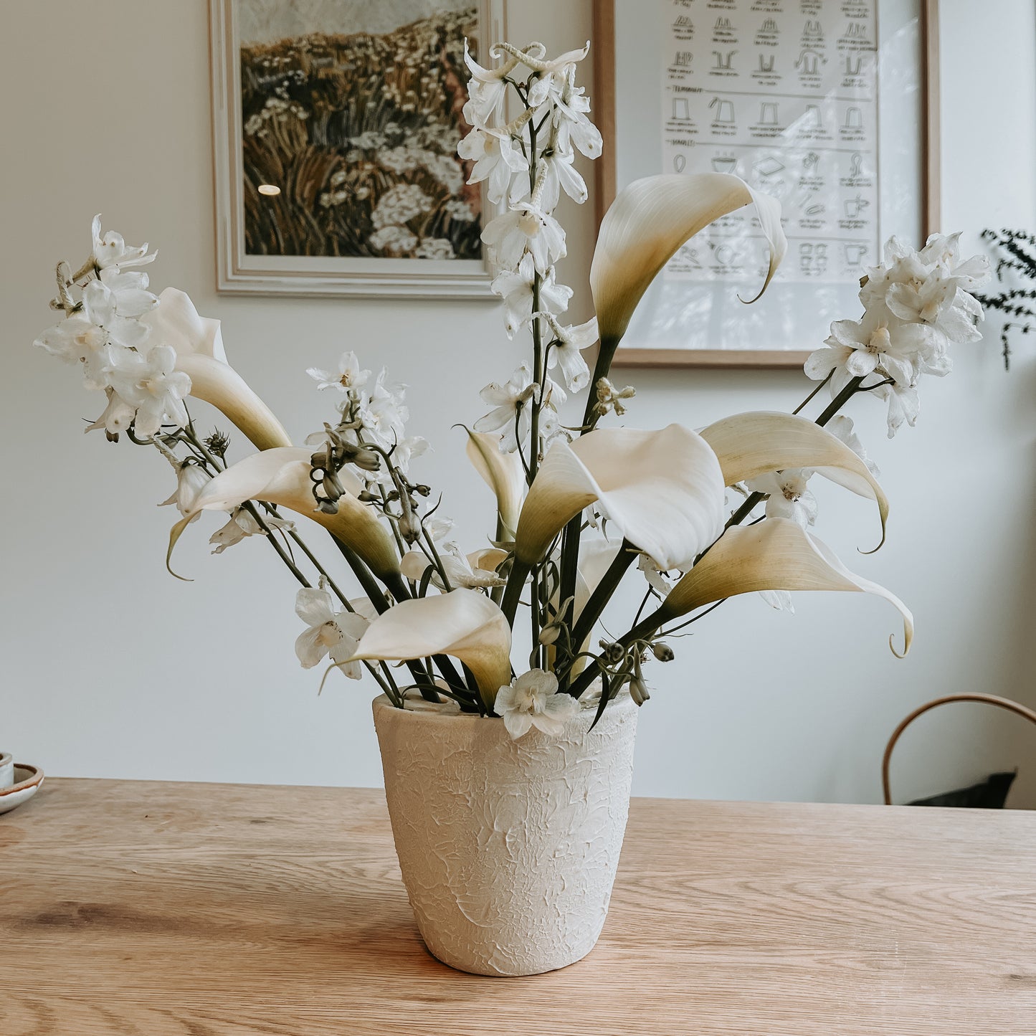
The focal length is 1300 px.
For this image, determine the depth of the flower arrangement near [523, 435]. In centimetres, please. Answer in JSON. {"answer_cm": 82.1}
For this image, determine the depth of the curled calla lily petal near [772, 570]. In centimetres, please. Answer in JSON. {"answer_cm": 75.9}
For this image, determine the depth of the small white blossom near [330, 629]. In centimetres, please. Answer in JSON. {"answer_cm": 82.5}
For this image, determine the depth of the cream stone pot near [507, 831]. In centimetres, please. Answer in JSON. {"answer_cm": 80.4}
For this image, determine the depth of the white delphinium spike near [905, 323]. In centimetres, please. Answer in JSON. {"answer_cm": 75.7}
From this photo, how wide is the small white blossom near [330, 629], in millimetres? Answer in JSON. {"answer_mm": 54}
